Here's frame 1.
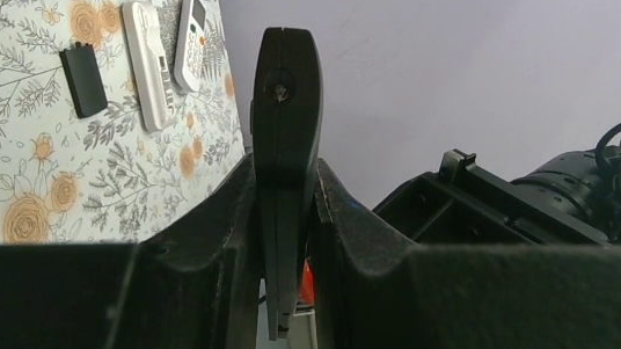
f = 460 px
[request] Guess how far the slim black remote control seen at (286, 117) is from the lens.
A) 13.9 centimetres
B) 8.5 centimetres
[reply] B)
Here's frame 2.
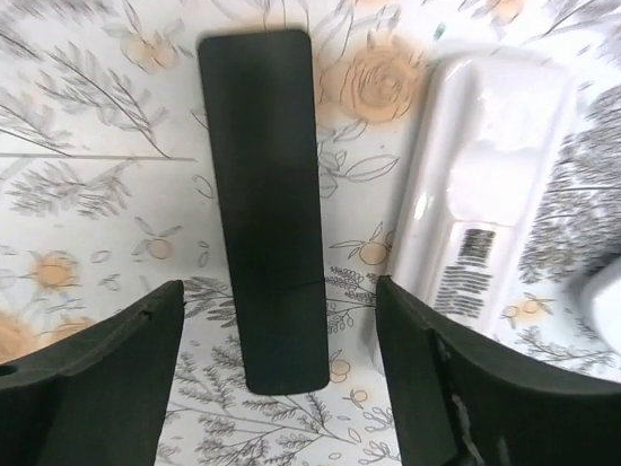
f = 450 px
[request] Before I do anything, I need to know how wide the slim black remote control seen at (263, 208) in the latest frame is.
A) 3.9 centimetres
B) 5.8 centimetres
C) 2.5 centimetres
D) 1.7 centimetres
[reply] A)
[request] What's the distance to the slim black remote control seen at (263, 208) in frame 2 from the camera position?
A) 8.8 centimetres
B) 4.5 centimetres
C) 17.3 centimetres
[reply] C)
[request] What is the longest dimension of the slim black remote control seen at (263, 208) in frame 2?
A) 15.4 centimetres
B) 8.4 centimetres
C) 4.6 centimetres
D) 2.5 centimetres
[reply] A)
